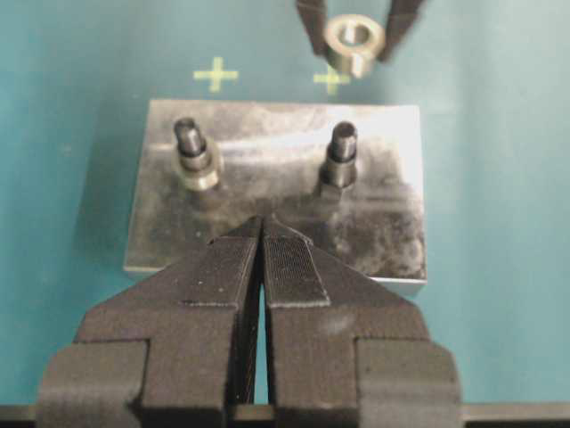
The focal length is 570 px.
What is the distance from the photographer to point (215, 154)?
0.272 m

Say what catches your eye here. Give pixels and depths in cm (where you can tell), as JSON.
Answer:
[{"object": "grey metal plate", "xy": [277, 191], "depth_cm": 29.0}, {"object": "washer", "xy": [354, 43]}]

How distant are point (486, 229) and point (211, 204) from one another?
0.147m

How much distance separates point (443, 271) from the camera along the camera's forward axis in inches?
11.61

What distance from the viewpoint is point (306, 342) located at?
7.8 cm

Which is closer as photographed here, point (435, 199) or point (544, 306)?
point (544, 306)

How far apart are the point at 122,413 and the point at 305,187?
0.227 metres

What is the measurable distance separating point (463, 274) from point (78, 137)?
0.229m

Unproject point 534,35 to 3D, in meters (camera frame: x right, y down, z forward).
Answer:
(0.163, -0.110, 0.354)

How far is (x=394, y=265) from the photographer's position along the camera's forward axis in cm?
27.3

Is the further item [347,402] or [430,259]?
[430,259]

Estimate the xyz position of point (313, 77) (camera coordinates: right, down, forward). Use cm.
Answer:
(2.3, -8.1, 34.5)

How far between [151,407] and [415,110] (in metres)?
0.269

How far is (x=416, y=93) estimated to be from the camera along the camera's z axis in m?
0.338

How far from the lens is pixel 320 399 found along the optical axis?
0.232ft

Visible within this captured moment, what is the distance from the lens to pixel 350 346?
0.254ft

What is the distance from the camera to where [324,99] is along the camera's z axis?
33.8 centimetres

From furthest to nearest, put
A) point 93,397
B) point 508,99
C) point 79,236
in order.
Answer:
point 508,99 > point 79,236 > point 93,397
